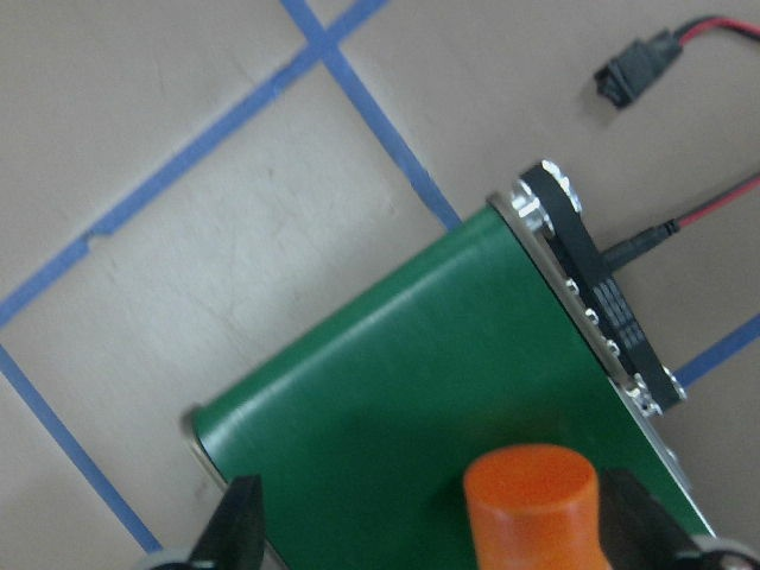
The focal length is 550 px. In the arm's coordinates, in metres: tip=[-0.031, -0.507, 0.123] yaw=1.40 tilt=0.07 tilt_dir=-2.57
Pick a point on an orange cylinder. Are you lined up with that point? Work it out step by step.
Orange cylinder: at (531, 493)
Where the gripper would land: (423, 422)
Offset right in the image ≈ 0.036 m
Offset up in the image ≈ -0.016 m
Image right, in the arm's axes = (cos(yaw), sin(yaw)) = (cos(1.40), sin(1.40)) = (0.170, 0.985)
Image up, in the arm's axes = (-sin(yaw), cos(yaw)) = (-0.985, 0.170)
Move = offset right · image right + offset up · image up = 0.036 · (0.170, 0.985) + (-0.016) · (-0.985, 0.170) = (0.022, 0.033) m
Goal = tip + move = (-0.031, -0.507) + (0.022, 0.033) = (-0.009, -0.474) m
Length of the move = √(0.022² + 0.033²) = 0.040 m
Lined up (within 0.02 m)? 0.040 ≥ 0.02, so no
